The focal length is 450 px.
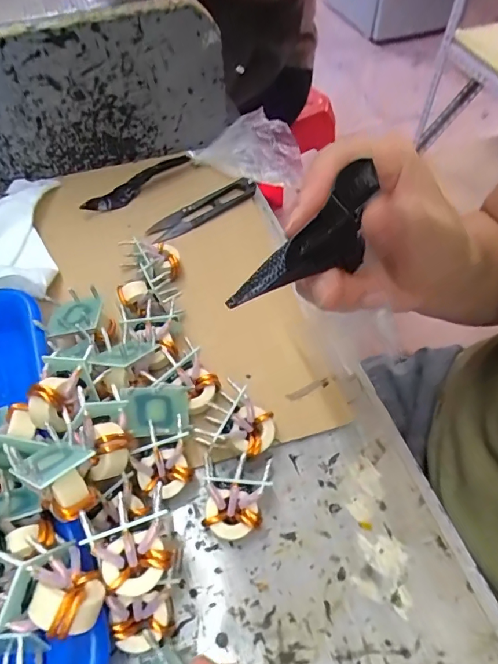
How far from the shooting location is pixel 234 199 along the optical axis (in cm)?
38.9

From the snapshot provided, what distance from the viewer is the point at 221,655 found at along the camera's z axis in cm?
21.2

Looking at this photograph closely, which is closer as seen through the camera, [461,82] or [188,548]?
[188,548]

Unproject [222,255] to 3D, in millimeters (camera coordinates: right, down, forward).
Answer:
(-23, -66, 389)

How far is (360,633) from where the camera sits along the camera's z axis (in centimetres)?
21.7

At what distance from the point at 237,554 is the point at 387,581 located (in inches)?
3.06

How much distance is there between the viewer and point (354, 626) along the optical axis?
0.219 meters

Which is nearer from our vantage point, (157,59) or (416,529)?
(416,529)

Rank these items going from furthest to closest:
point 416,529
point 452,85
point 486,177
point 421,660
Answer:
point 486,177 > point 452,85 > point 416,529 > point 421,660

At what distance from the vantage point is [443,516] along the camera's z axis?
24.7 cm

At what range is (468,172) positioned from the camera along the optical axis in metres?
1.442

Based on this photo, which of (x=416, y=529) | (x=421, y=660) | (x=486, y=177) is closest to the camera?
(x=421, y=660)

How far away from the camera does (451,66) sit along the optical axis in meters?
1.226

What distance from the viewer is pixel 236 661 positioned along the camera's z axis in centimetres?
21.1

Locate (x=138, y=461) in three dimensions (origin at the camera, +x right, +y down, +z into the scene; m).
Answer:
(-0.061, 0.071, 0.246)

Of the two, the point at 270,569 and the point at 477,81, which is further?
the point at 477,81

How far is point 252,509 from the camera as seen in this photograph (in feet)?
0.766

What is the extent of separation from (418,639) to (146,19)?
0.434m

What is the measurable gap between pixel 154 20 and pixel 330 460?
0.344m

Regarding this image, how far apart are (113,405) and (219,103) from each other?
0.311 metres

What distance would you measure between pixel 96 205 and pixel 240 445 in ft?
0.819

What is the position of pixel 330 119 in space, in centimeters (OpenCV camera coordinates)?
(17.6, -45.9, 96.7)

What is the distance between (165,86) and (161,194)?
3.47 inches
